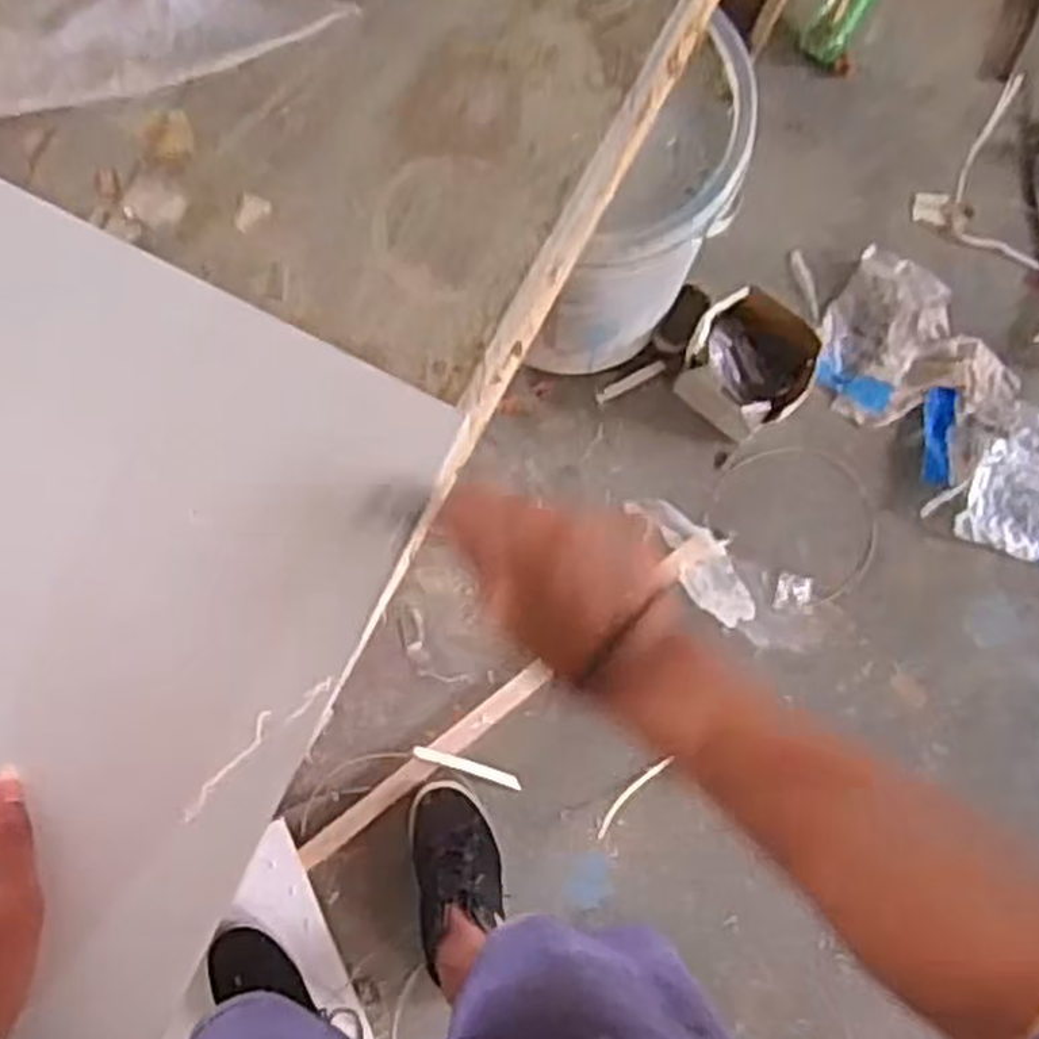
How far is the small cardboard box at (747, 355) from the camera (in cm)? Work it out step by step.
Edges: (787, 306), (708, 424)
Real size ~ 18.0 cm
Apparent size = sqrt((787 - 708)**2 + (424 - 306)**2) = 142 px
Focal length ~ 1030 px
Distance = focal length * real size / apparent size = 1030 * 18.0 / 142 = 130.6 cm
